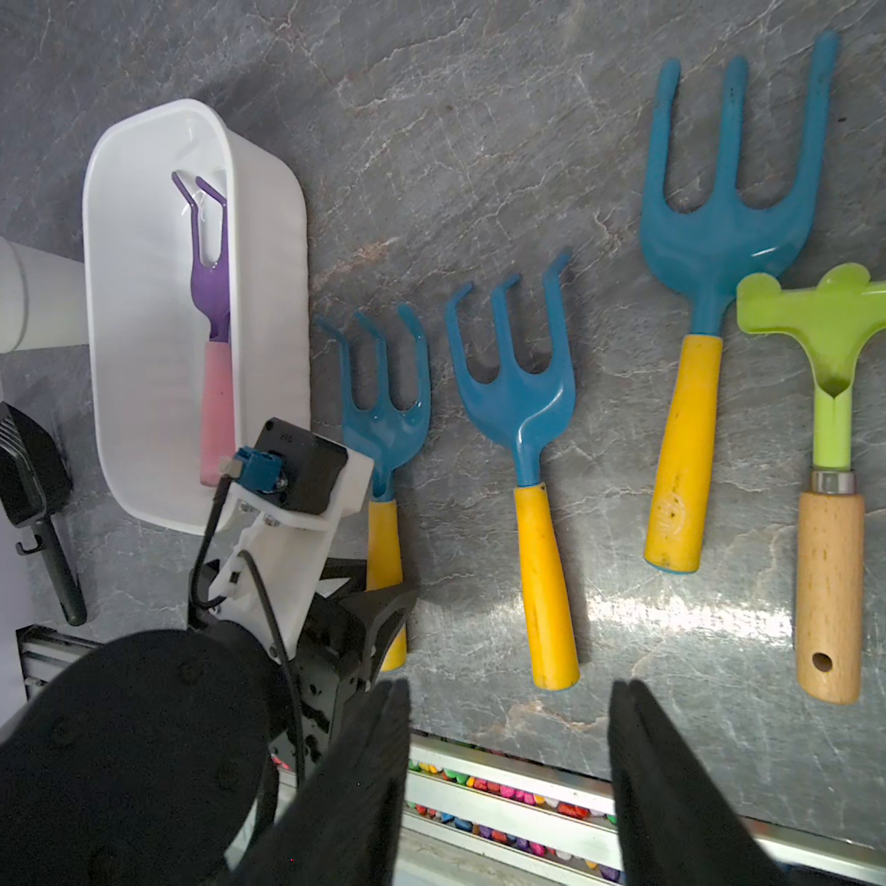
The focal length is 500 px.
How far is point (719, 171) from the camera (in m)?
0.223
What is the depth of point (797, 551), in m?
0.226
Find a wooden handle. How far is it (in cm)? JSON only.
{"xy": [833, 514], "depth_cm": 20.0}
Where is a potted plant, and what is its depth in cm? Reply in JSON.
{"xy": [6, 293], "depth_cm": 37.5}
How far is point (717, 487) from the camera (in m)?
0.239
